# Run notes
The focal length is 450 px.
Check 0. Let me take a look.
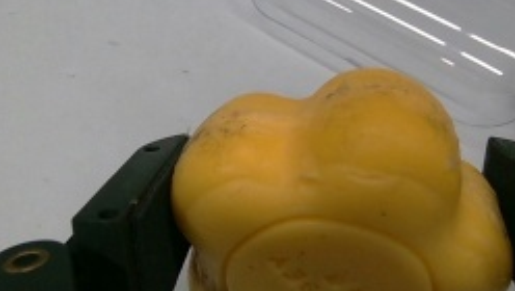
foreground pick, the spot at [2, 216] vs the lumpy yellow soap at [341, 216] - the lumpy yellow soap at [341, 216]
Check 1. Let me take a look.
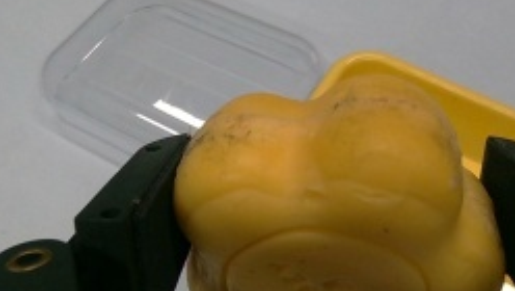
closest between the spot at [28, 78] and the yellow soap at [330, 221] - the yellow soap at [330, 221]
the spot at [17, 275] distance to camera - 2.5 inches
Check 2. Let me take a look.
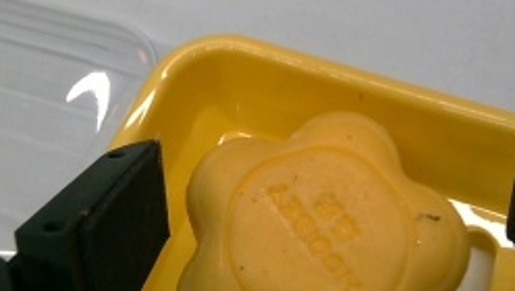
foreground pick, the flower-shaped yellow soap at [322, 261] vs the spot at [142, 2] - the flower-shaped yellow soap at [322, 261]
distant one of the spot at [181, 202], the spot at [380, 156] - the spot at [181, 202]
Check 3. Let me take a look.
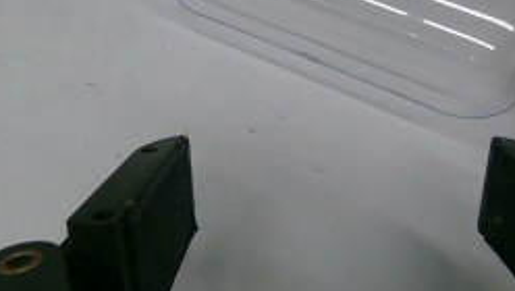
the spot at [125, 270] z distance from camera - 2.6 inches
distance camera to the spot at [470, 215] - 4.5 inches
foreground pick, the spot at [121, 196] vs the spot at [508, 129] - the spot at [121, 196]
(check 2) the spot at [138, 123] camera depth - 4.6 inches
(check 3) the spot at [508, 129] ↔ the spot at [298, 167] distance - 2.5 inches
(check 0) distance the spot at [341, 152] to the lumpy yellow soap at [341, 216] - 0.4 inches
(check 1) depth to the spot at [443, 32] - 10.2 inches
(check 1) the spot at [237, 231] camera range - 2.7 inches
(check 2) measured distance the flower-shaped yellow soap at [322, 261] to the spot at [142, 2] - 5.3 inches
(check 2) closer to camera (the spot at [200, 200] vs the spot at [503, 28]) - the spot at [200, 200]
